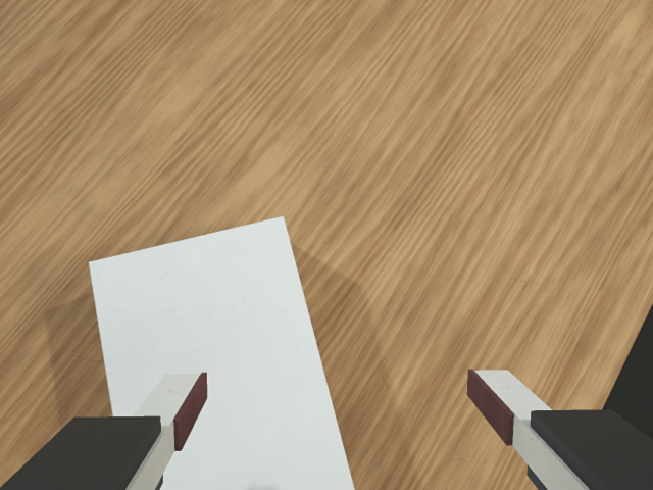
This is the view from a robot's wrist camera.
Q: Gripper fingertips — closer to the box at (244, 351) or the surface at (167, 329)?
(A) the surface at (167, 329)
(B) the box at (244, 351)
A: B
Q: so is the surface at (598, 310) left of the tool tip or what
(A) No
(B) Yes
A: A
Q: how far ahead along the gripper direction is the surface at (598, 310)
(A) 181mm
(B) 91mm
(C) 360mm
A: A
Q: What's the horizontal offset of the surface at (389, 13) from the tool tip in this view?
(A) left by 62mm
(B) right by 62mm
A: B
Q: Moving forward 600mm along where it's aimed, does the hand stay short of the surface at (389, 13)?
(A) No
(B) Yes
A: A
